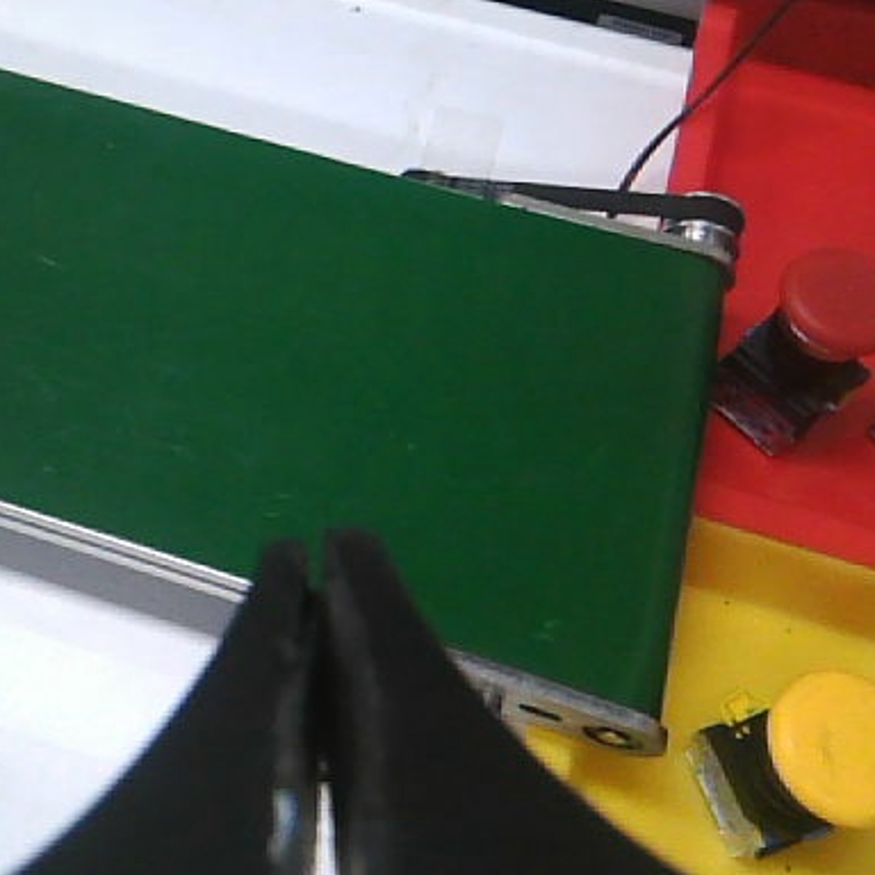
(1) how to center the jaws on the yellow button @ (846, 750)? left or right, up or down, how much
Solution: Right: 0.129 meters, down: 0.127 meters
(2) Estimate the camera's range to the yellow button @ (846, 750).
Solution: 0.280 meters
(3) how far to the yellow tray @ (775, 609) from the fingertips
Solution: 0.303 meters
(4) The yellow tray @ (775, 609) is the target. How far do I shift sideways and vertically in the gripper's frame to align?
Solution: Right: 0.149 meters, down: 0.148 meters
